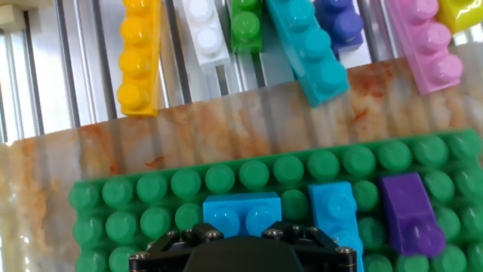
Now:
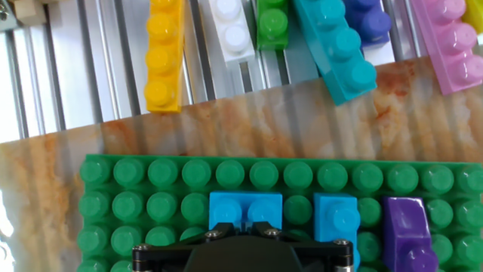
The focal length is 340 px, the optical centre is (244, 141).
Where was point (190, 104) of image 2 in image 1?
[166, 108]
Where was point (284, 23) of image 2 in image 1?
[257, 26]
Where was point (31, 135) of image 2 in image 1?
[10, 140]
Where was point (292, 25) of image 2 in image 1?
[266, 27]
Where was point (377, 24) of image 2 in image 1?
[348, 25]
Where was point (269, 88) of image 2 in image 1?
[246, 90]
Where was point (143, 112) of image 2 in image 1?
[119, 116]
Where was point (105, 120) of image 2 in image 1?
[82, 124]
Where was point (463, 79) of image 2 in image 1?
[438, 79]
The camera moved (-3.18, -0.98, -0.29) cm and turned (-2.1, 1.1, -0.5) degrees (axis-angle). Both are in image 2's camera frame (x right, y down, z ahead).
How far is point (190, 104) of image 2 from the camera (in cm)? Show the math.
Match in image 1: (166, 108)
Lens distortion: small
With the camera's turn undone = (166, 108) rotated by (2.1, -1.1, 0.5) degrees = (159, 94)
Shift in x = 159 − 190 = -31 px
Pixels from centre = 159 − 244 = -85 px
Depth = (focal length × move right − pixels from centre × move ahead) ÷ shift = (340 × (-3.18) − (-85) × (-0.29)) ÷ (-31) = (-1081.2 − 24.65) ÷ (-31) = -1105.85 ÷ (-31) = 35.7 cm
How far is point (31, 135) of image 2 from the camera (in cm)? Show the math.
Match in image 1: (10, 140)
Lens distortion: small
With the camera's turn undone = (10, 140) rotated by (2.1, -1.1, 0.5) degrees = (0, 125)
Shift in x = 0 − 31 = -31 px
Pixels from centre = 0 − 244 = -244 px
Depth = (focal length × move right − pixels from centre × move ahead) ÷ shift = (340 × (-3.18) − (-244) × (-0.29)) ÷ (-31) = (-1081.2 − 70.76) ÷ (-31) = -1151.96 ÷ (-31) = 37.2 cm
